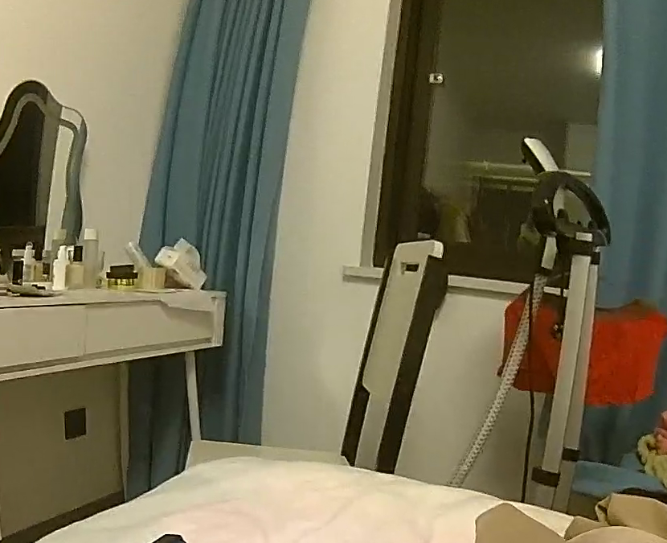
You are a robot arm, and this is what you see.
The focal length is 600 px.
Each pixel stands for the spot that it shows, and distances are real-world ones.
Work out how far the spot at pixel (611, 426) is from the spot at pixel (39, 244). Reply in plain English.
Going straight from the spot at pixel (611, 426) to the spot at pixel (39, 244) covers 1.52 m.
I'm trying to tell which is farther from the camera, the spot at pixel (39, 244) or the spot at pixel (75, 400). Reply in plain English.
Looking at the spot at pixel (39, 244) and the spot at pixel (75, 400), the one further back is the spot at pixel (75, 400).
Which is nearer to the camera, would you say: the spot at pixel (150, 160) or the spot at pixel (577, 66)? Reply in plain English.
Looking at the spot at pixel (150, 160) and the spot at pixel (577, 66), what sits nearer the lens is the spot at pixel (577, 66).
What's the range from the camera to the spot at pixel (611, 426)? Reply in plain English.
From the look of it, the spot at pixel (611, 426) is 1.29 m from the camera.
1 m — is the spot at pixel (531, 27) closer than that to the camera? (yes/no)
no
Where along the depth axis is the spot at pixel (322, 61), counting from the camera? Reply in plain English.
The camera is separated from the spot at pixel (322, 61) by 1.77 m.
Report the point-to-point distance between the spot at pixel (150, 160) and the spot at pixel (577, 66). Reply in plain English.
Straight-line distance, the spot at pixel (150, 160) to the spot at pixel (577, 66): 1.34 m.
